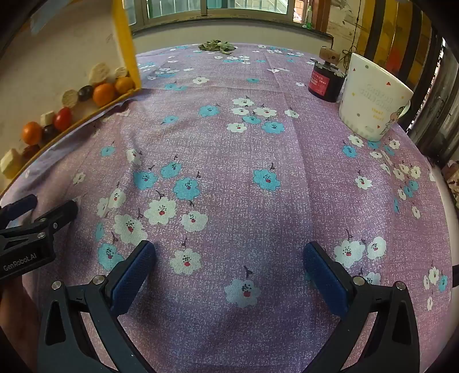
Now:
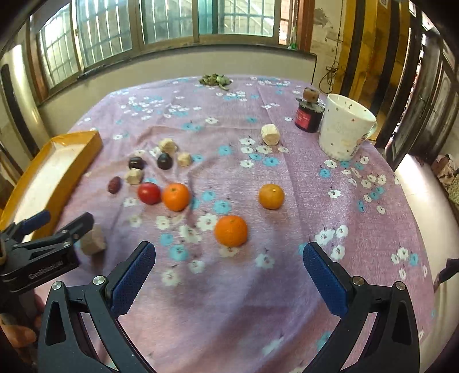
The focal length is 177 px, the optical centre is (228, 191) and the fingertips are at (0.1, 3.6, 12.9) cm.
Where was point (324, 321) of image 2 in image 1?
out of view
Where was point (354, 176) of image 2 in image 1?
[386, 161]
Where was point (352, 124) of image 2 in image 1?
[387, 89]
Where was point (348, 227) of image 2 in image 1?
[385, 240]
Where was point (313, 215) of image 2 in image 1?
[333, 213]
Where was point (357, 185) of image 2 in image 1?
[390, 174]
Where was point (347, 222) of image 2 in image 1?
[385, 231]
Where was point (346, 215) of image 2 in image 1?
[382, 220]
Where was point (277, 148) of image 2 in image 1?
[284, 111]
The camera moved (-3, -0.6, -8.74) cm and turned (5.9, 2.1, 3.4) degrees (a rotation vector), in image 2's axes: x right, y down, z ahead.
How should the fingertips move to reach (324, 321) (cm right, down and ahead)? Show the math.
In image 1: out of view, so can't triangulate
Depth ~ 12.3 cm
Right of the camera ~ 9.9 cm
Down from the camera ~ 13.3 cm
Offset = (right, down, depth) - fingertips = (9.9, 13.3, 12.3) - (0.1, 3.6, 12.9) = (9.8, 9.7, -0.6) cm
Would the fingertips close on that exact spot? no
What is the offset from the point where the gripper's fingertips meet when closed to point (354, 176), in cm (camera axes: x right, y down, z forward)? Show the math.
In image 1: (386, 161)
Lens distortion: too large to triangulate
Depth ~ 25.1 cm
Right of the camera ~ 22.1 cm
Down from the camera ~ -2.7 cm
Offset = (right, down, depth) - fingertips = (22.1, -2.7, 25.1) - (0.1, 3.6, 12.9) = (22.0, -6.3, 12.2) cm
Would the fingertips close on that exact spot? no
